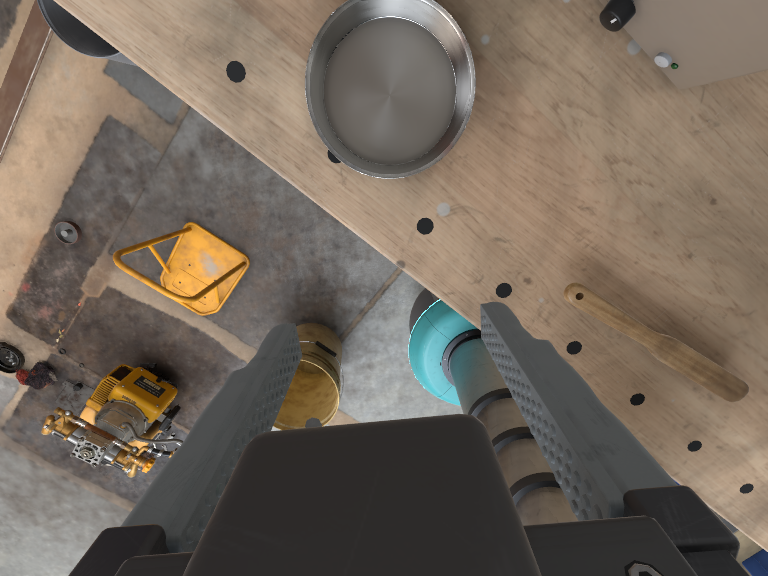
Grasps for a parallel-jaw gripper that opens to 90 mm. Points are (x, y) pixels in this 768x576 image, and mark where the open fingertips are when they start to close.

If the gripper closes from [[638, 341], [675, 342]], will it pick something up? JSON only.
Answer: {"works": false, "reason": "too_narrow"}

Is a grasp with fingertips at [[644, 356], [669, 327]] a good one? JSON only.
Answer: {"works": true}

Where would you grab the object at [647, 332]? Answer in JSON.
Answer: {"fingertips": [[630, 351], [660, 318]]}

